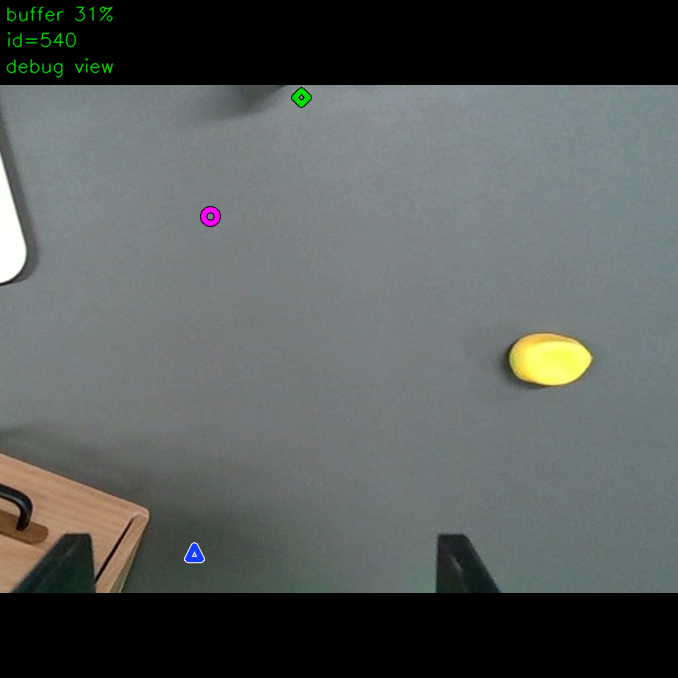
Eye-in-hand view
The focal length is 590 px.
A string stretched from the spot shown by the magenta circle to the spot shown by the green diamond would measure 15.6 cm.
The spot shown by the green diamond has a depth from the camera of 61.0 cm.
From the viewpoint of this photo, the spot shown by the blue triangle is 69.0 cm away.
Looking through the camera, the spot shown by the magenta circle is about 62.3 cm away.
